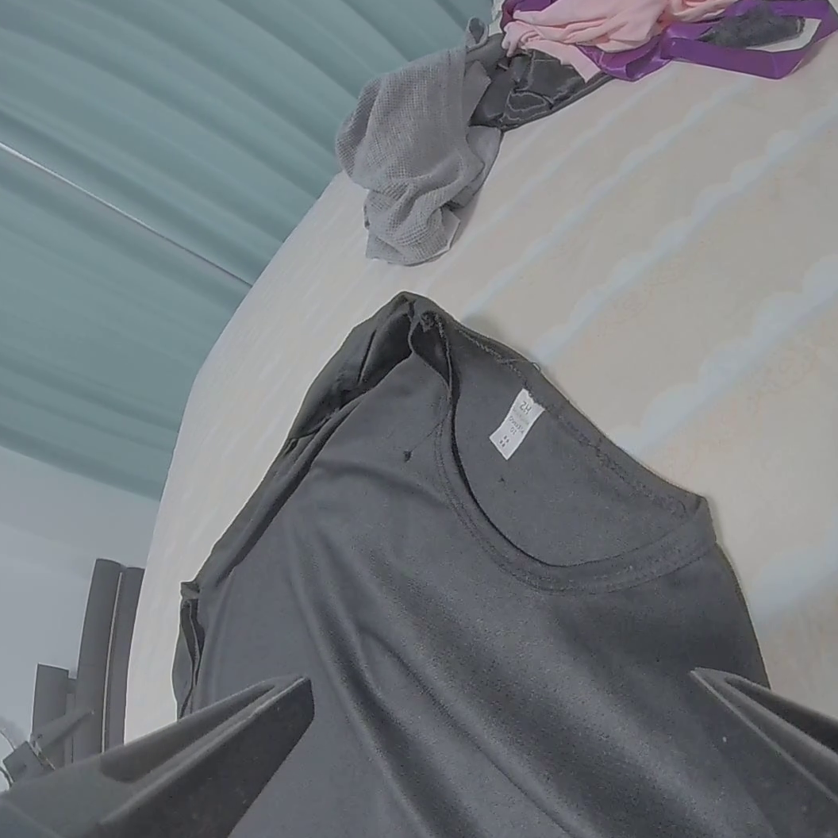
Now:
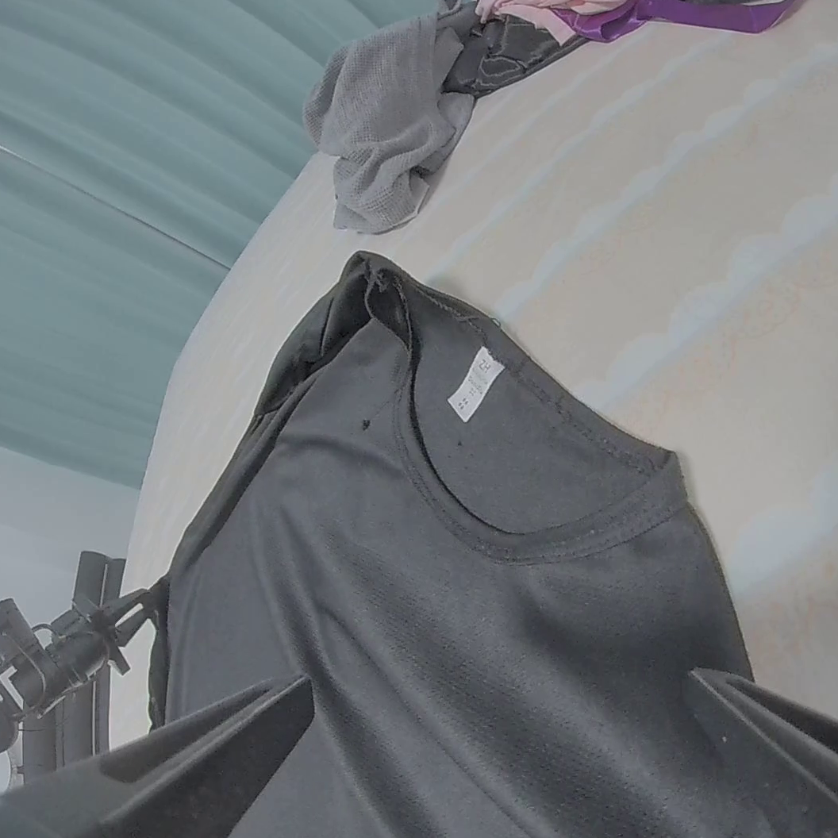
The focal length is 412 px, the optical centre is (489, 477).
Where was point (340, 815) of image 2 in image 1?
[381, 825]
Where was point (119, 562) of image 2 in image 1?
[135, 571]
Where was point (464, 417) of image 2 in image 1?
[506, 454]
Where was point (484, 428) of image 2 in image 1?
[525, 466]
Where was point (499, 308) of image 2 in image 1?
[537, 350]
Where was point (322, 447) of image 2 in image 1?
[361, 474]
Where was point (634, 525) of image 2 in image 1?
[668, 562]
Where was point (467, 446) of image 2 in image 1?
[508, 482]
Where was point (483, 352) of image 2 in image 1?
[524, 394]
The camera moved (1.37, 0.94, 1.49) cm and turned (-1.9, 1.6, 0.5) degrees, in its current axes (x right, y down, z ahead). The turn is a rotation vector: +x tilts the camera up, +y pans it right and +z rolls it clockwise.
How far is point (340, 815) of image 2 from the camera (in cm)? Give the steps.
Match in image 1: (381, 825)
Lens distortion: too large to triangulate
Depth by eye ~ 16.3 cm
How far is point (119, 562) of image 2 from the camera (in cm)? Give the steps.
Match in image 1: (135, 571)
Lens distortion: too large to triangulate
Depth by eye ~ 179.3 cm
